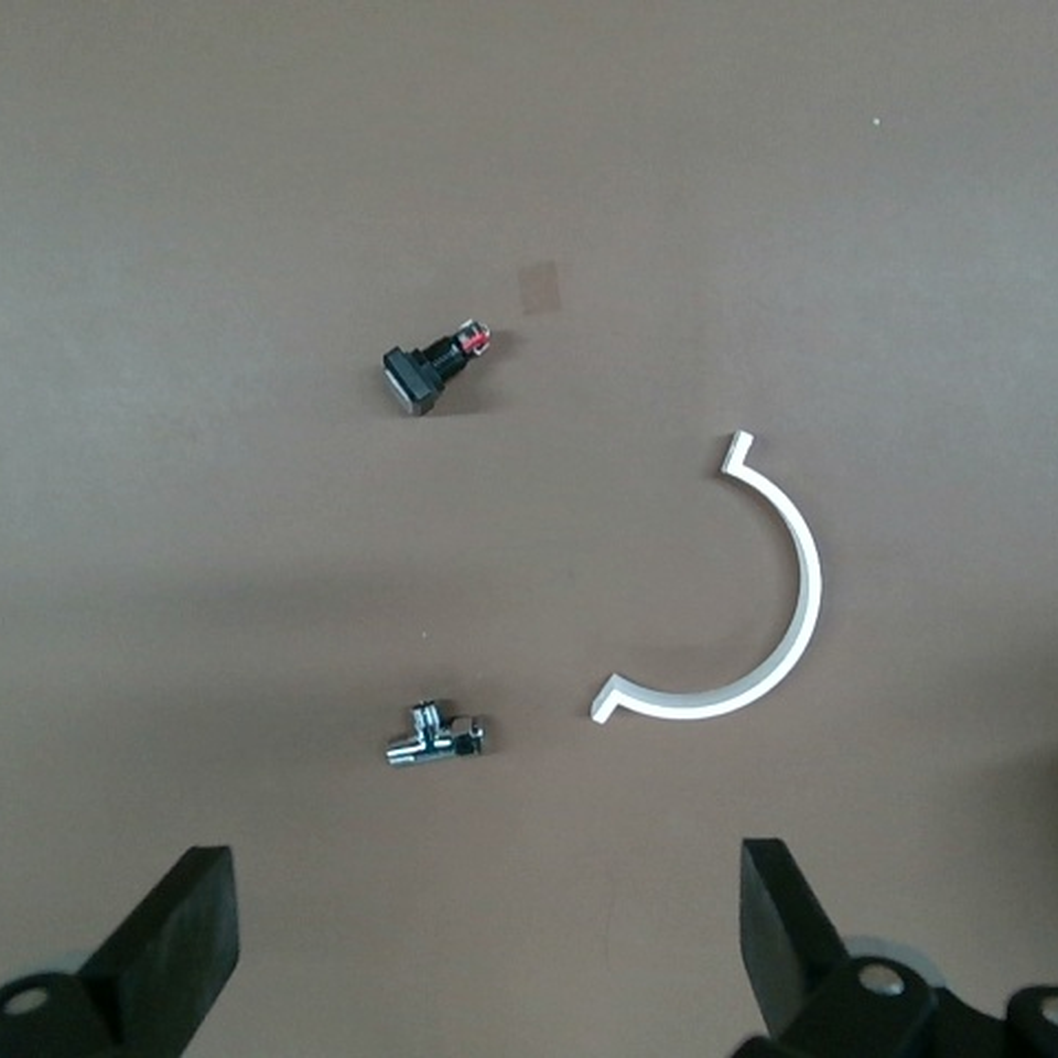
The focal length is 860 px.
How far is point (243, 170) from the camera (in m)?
0.513
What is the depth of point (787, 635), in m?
0.516
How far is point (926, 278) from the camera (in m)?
0.496
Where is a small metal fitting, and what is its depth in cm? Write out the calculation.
Pixel: (459, 737)
Endpoints: (428, 701), (437, 760)
Size in pixels = sqrt((437 - 428)^2 + (760 - 701)^2) = 60 px
Physical size: about 3.8 cm
Distance from the camera = focal length * physical size / size in pixels = 860 * 3.8 / 60 = 54.5 cm
